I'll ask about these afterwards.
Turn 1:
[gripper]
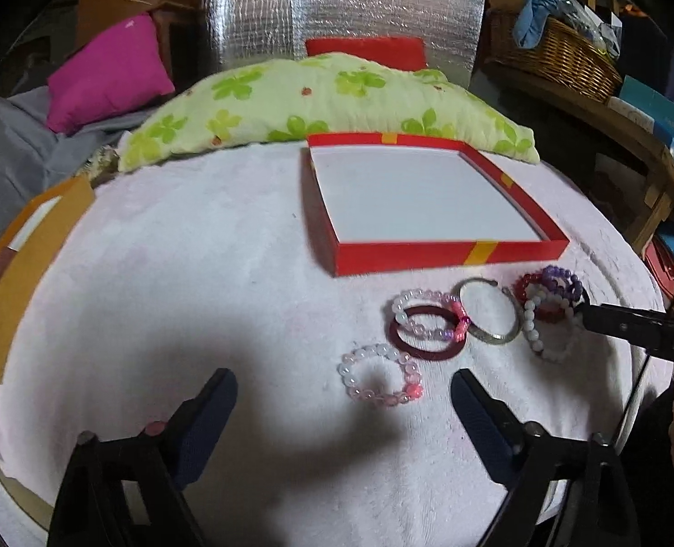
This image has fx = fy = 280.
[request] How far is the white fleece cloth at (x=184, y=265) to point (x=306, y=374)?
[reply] Approximately 15.0 centimeters.
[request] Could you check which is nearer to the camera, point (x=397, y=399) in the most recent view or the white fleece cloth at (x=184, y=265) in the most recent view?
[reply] Point (x=397, y=399) in the most recent view.
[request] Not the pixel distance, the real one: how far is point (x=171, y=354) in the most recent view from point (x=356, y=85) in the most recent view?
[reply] Approximately 50.5 centimeters.
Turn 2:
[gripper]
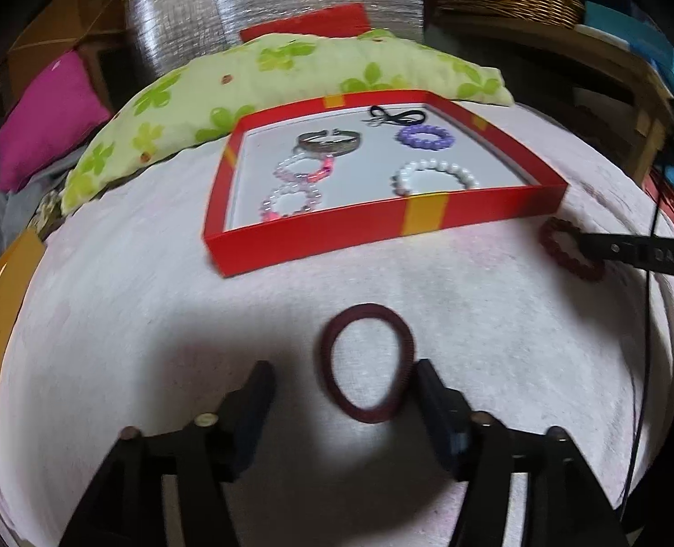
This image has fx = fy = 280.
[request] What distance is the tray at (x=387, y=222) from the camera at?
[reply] Approximately 15.5 centimeters.
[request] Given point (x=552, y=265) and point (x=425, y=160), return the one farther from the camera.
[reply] Point (x=425, y=160).
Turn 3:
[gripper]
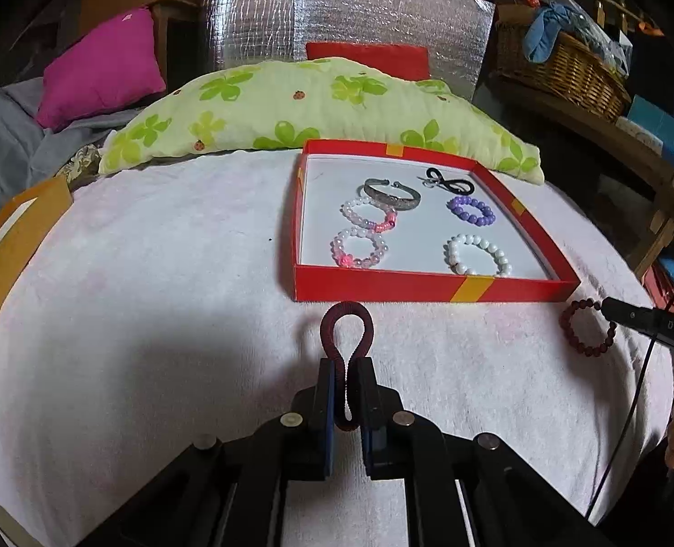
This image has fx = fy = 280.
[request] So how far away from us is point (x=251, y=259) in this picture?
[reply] Approximately 21.2 centimeters.
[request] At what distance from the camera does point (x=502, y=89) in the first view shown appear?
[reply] Approximately 81.4 centimeters.
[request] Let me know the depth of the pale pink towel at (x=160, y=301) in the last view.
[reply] Approximately 17.3 centimeters.
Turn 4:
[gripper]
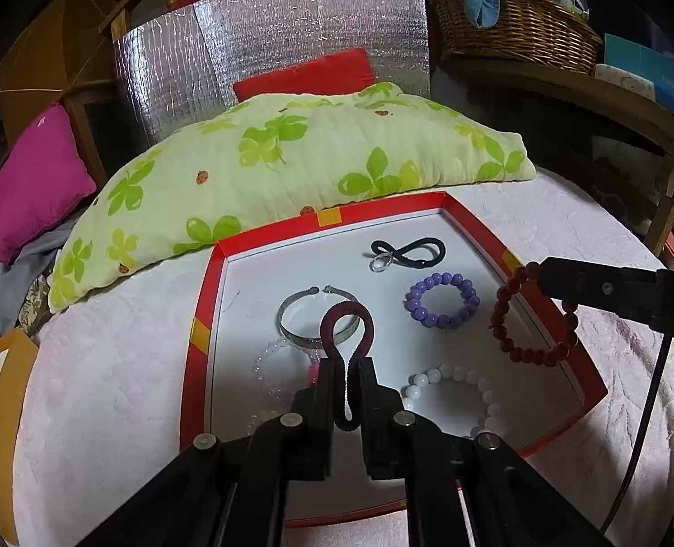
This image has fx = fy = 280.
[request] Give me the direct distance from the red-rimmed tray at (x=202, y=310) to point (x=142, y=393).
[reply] Approximately 9.6 centimeters.
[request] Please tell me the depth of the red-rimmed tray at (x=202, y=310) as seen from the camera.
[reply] Approximately 21.4 centimeters.
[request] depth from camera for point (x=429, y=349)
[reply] Approximately 18.1 centimeters.
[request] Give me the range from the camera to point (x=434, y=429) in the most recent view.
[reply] Approximately 7.0 centimeters.
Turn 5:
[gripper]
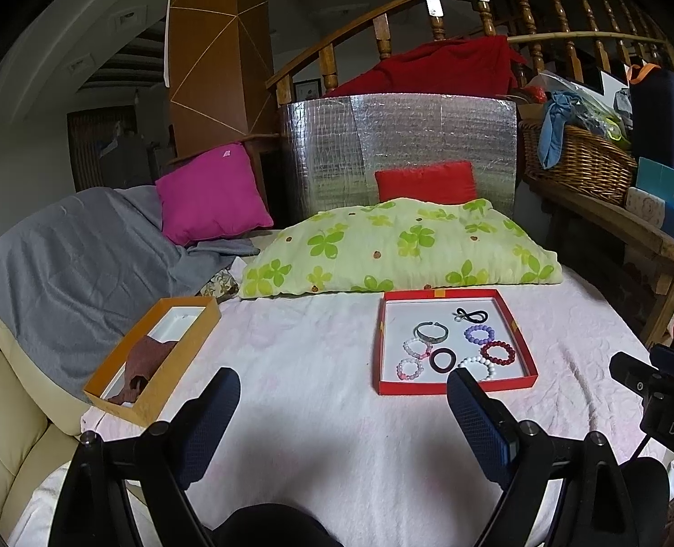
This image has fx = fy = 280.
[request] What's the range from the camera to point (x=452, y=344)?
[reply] Approximately 46.9 centimeters.
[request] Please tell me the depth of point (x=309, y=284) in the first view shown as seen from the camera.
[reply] Approximately 21.3 centimeters.
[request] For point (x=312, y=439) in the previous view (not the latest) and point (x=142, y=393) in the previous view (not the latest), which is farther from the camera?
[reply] Point (x=142, y=393) in the previous view (not the latest).
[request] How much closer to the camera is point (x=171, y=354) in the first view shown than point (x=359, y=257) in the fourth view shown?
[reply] 9.9 centimeters.
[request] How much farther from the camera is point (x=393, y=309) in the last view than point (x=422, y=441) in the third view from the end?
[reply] 52.5 centimeters.
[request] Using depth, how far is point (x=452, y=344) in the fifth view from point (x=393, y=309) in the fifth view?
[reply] Approximately 16.0 centimeters.
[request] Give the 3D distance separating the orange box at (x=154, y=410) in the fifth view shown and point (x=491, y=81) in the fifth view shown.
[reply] Approximately 149.3 centimeters.
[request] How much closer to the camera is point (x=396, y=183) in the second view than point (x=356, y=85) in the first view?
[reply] 22.6 centimeters.
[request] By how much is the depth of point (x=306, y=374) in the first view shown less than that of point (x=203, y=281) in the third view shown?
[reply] 2.7 centimeters.
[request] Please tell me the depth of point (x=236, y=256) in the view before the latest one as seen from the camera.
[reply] Approximately 29.3 centimeters.
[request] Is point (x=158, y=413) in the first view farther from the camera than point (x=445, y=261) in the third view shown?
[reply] No.
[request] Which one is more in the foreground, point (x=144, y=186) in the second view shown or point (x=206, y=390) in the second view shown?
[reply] Point (x=206, y=390) in the second view shown.
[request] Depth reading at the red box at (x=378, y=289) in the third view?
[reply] Approximately 18.1 centimeters.
